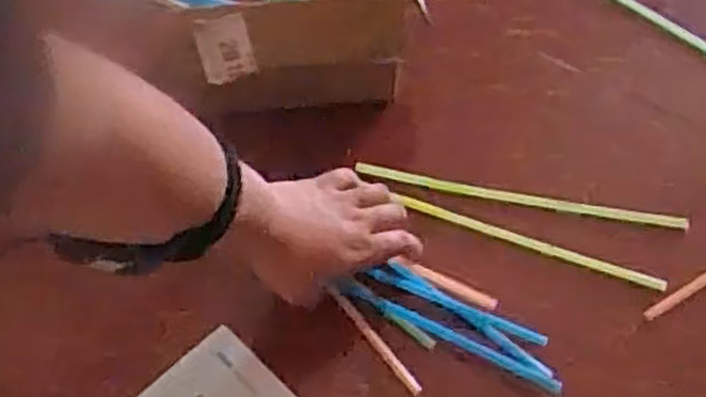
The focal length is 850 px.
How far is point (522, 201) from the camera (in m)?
0.679
